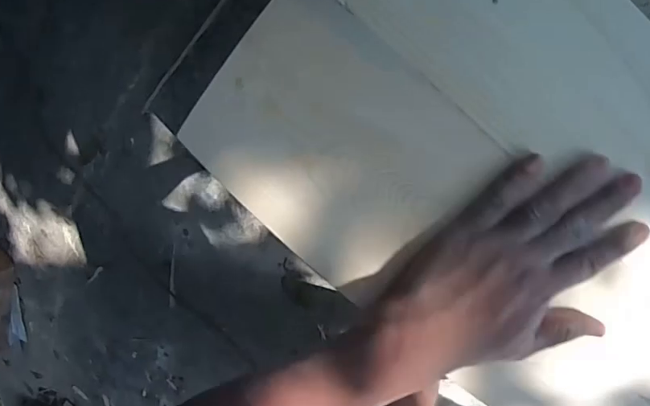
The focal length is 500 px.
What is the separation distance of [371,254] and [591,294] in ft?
0.542

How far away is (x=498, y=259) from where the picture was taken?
0.300m

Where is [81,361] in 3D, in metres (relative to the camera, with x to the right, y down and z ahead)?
(-0.842, 0.520, 1.453)

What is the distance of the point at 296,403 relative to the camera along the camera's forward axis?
316mm

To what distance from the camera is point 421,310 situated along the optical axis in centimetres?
31.1

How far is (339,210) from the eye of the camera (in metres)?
0.355

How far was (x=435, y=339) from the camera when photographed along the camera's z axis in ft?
0.999

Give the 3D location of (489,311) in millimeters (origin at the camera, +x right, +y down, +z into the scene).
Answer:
(103, 71, 300)

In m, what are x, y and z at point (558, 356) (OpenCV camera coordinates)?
(0.173, 0.123, 0.338)

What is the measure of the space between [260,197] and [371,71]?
0.407ft

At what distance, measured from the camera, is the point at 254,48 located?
34.1 cm

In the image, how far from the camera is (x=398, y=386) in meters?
0.307

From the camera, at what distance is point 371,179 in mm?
342

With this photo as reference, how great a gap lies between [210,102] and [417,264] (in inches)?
7.58

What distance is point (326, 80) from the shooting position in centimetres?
33.2
